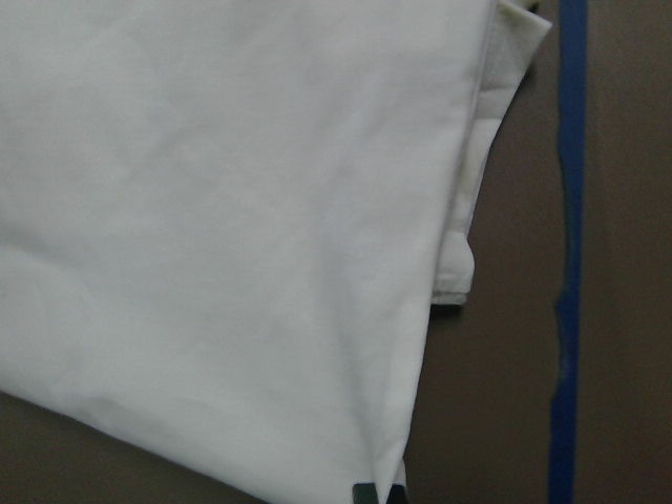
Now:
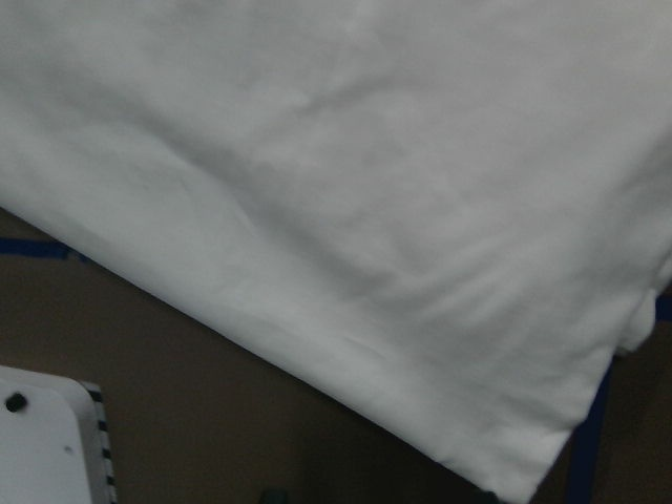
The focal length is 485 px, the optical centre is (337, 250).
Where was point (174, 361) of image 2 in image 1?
out of view
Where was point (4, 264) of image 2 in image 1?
out of view
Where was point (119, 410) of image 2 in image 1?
out of view
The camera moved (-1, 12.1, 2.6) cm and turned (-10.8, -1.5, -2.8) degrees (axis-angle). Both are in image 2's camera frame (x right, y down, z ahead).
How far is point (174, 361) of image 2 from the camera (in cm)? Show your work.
Same point in image 1: out of view, so can't triangulate
Depth ≈ 23.5 cm
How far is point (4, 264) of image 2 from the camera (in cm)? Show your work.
Same point in image 1: out of view, so can't triangulate
Depth ≈ 24.7 cm
